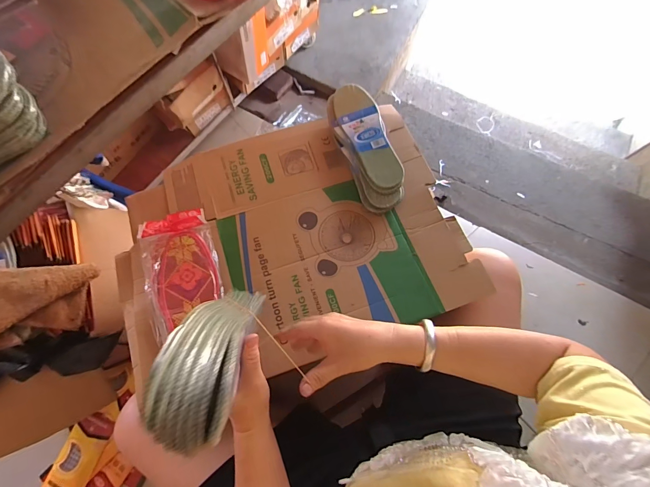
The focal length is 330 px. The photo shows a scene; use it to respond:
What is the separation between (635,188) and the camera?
137.6 cm

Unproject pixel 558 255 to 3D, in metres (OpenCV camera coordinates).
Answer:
(0.775, 0.039, 1.090)

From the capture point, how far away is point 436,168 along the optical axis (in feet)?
3.994

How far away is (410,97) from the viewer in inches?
61.07

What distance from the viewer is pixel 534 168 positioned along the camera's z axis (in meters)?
1.203

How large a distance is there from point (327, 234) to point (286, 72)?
3.236ft

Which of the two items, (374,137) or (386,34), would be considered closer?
(374,137)

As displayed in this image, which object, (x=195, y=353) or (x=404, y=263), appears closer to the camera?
(x=195, y=353)

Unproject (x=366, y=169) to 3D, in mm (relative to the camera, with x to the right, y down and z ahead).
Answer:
(71, -126, 555)

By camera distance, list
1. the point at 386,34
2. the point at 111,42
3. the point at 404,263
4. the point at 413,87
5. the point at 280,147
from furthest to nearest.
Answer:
the point at 413,87 → the point at 386,34 → the point at 280,147 → the point at 404,263 → the point at 111,42

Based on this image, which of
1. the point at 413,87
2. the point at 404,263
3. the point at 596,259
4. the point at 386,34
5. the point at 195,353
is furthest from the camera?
the point at 413,87

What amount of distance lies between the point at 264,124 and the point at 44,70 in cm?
95.6

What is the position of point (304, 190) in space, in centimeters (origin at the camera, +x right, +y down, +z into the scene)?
(-3.7, -9.4, 58.5)

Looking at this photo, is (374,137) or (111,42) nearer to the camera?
(111,42)

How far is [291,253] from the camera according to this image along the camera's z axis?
0.544 meters

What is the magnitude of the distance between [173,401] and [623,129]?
7.240ft

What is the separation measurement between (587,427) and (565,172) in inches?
47.99

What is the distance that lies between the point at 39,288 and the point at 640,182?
2.016m

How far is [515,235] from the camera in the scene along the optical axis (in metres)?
1.123

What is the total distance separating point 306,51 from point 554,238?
114.6 cm

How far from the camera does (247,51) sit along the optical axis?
903mm

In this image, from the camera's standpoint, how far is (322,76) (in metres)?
1.293

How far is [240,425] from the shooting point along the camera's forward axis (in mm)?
357
